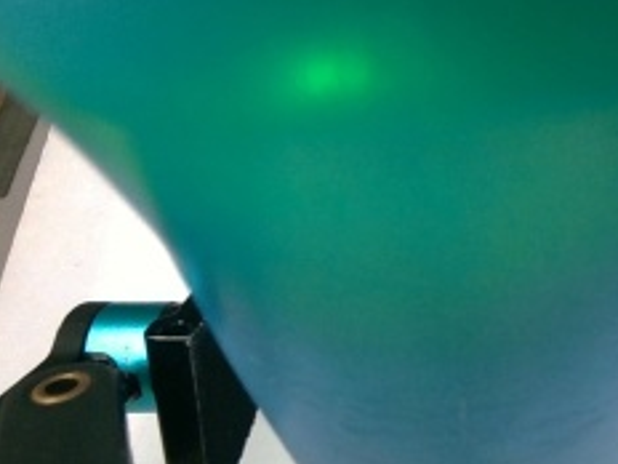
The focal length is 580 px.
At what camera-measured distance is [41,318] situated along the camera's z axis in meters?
0.216

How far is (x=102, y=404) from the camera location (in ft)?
0.214

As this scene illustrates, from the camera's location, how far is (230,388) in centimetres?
8.8

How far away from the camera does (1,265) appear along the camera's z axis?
3.922 ft

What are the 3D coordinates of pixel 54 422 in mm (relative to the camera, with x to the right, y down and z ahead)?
(-25, 19, 63)

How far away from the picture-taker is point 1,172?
1380 millimetres

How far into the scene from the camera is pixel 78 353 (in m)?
0.081

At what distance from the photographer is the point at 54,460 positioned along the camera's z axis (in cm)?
5.7

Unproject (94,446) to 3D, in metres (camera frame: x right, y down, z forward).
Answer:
(-0.020, 0.021, 0.059)

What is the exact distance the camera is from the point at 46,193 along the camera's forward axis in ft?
0.842

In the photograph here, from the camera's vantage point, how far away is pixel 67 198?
251 millimetres

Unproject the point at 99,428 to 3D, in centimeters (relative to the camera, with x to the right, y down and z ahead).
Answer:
(-2.1, 2.0, 6.1)
